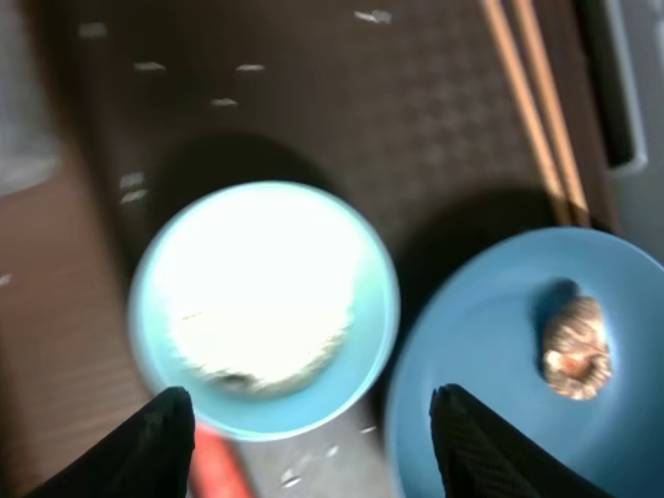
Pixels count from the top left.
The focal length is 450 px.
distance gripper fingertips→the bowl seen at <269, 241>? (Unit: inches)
5.5 in.

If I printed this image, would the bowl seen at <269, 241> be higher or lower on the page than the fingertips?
Higher.

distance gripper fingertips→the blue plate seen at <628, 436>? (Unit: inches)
11.2 in.

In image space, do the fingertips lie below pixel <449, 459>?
No.

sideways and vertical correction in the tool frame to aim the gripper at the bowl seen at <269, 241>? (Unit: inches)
Left: 0.9 in, down: 1.0 in.

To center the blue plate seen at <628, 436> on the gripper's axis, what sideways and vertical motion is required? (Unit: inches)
Right: 7.8 in, down: 6.1 in.

